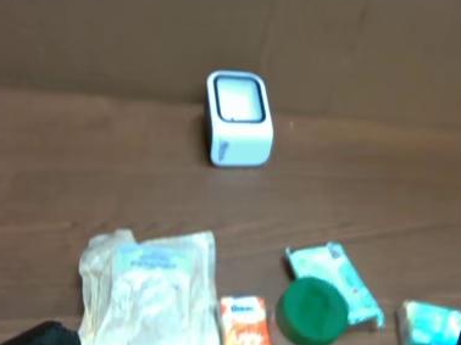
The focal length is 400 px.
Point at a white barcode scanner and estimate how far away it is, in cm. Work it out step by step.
Position in the image: (237, 111)
Endpoints: (239, 72), (239, 166)
Apparent size = 166 - 72 = 94 px
Real size ≈ 14.0 cm
Depth = focal length × real size / apparent size = 400 × 14.0 / 94 = 59.6 cm
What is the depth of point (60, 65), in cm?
59.1
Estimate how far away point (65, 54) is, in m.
0.580
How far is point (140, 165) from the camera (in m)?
0.552
